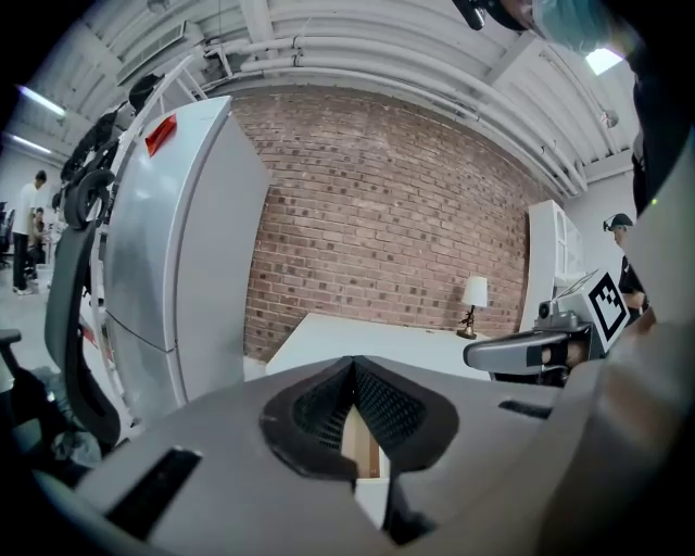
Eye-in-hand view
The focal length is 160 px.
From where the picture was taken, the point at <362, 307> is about 97.7 cm away.
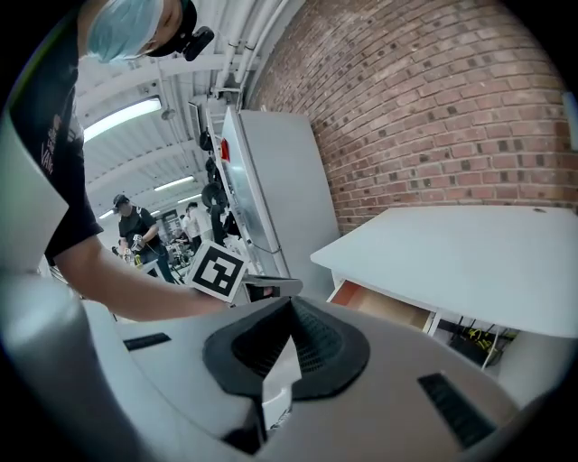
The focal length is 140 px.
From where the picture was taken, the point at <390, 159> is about 57.8 cm away.
